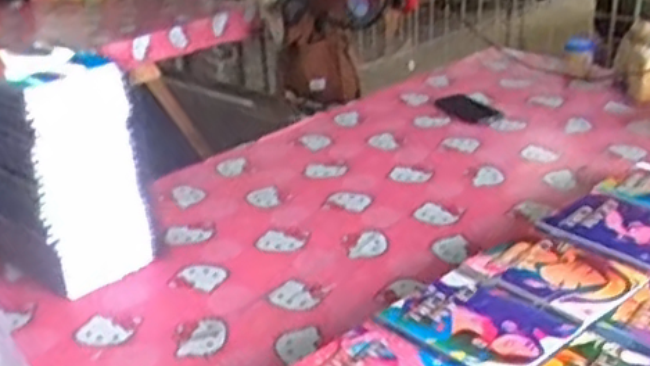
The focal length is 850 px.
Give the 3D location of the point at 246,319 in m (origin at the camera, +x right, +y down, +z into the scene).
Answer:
(-0.109, 0.189, 1.166)

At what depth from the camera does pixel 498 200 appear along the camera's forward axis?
1.518 m

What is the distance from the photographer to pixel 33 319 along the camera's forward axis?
119.0 cm

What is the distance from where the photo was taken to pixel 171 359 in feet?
3.554

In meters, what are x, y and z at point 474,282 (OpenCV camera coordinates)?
(0.198, 0.131, 1.109)

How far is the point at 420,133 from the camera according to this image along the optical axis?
1793 mm

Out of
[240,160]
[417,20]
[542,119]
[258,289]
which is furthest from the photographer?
[417,20]

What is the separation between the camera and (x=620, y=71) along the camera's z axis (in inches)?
81.61

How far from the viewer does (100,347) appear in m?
1.106

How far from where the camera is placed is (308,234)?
1.376m

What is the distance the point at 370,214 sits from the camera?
56.77 inches

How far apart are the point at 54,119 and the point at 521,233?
2.374 ft

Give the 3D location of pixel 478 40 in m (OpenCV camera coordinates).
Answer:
(0.440, -0.406, 2.426)

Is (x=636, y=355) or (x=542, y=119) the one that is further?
(x=542, y=119)

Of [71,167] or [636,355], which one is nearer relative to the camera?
[636,355]

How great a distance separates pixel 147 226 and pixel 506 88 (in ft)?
3.999

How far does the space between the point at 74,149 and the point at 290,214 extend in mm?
404

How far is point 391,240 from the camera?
4.453ft

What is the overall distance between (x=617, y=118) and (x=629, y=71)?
0.229 metres

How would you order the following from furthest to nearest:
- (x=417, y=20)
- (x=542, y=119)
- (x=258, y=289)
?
(x=417, y=20) → (x=542, y=119) → (x=258, y=289)

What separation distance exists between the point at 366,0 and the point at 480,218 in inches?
52.33

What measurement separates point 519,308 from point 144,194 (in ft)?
1.908

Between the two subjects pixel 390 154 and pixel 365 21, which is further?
pixel 365 21
